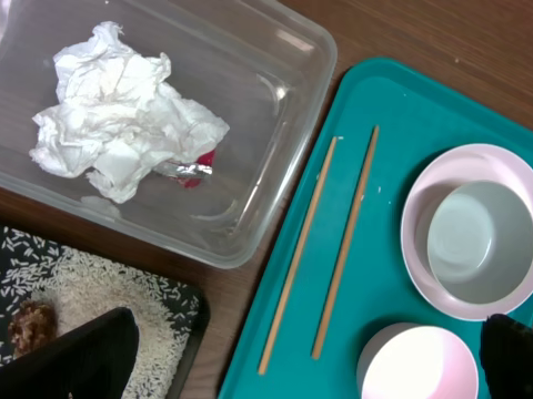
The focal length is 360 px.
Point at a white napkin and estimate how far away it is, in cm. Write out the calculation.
Position in the image: (123, 125)
Edge pixels: (54, 173), (170, 70)
Apparent size = sqrt((170 - 54)**2 + (173 - 70)**2) = 155 px
Actual size ~ 11.5 cm
Distance = focal length * actual size / apparent size = 360 * 11.5 / 155 = 26.7 cm
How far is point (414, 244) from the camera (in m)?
0.367
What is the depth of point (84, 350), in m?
0.074
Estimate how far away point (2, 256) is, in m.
0.296
